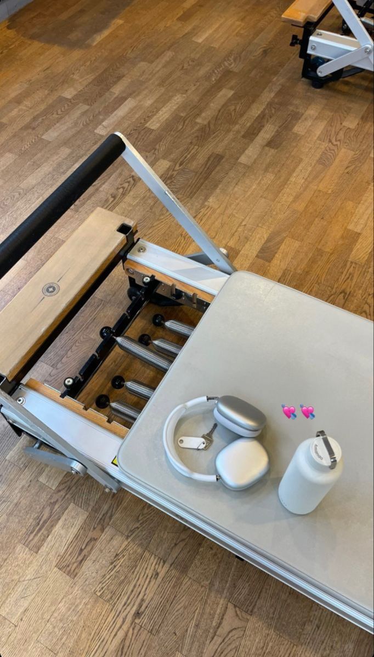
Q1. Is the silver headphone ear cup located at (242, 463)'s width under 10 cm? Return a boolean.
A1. True

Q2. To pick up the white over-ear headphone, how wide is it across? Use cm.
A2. Side to side, the width of the white over-ear headphone is about 17.5 cm.

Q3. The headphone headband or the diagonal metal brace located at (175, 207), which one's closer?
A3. Between the diagonal metal brace located at (175, 207) and the headphone headband, the lens is nearest to the headphone headband.

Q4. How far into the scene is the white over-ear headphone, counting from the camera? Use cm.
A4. From the lens, the white over-ear headphone is about 106.2 cm away.

